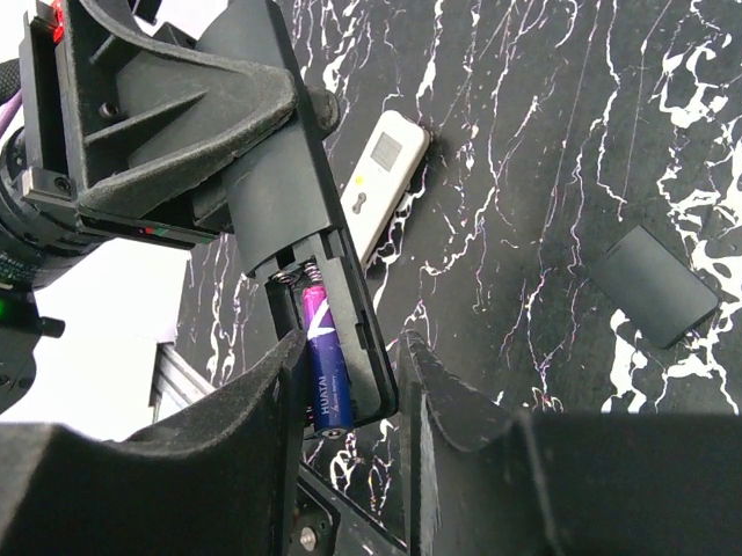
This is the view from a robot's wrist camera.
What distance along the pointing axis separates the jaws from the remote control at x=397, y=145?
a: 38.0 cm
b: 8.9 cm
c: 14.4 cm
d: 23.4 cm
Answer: d
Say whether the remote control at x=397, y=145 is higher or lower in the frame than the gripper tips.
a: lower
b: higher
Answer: b
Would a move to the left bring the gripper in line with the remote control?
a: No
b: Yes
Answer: a
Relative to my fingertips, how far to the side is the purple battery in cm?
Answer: Left: 0.5 cm.
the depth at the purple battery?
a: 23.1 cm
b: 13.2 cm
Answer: b
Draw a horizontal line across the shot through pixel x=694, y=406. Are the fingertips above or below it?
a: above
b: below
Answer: a
